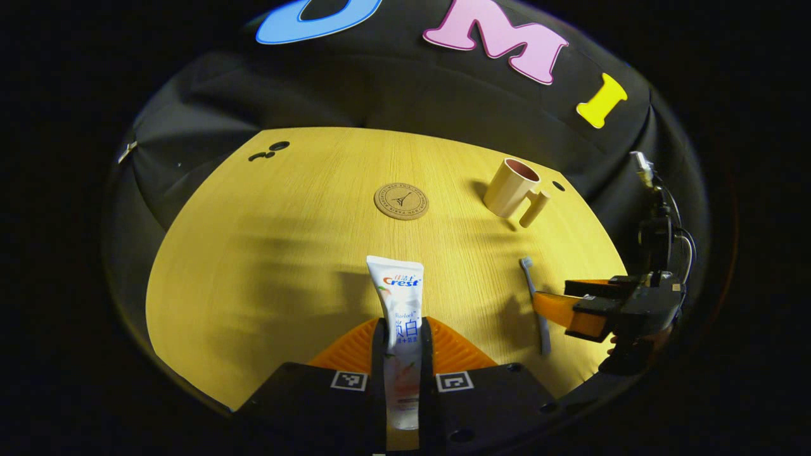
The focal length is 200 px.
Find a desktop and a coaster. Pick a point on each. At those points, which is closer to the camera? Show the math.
Desktop: at (253, 266), depth ~ 21.0 cm
Coaster: at (401, 201), depth ~ 33.3 cm
Comparison: 21.0 < 33.3
Answer: desktop
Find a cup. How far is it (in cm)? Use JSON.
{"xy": [512, 187], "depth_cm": 30.1}
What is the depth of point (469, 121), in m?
0.44
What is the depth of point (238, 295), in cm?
17.9
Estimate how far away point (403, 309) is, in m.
0.12
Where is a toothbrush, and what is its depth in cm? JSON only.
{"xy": [543, 334], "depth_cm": 21.1}
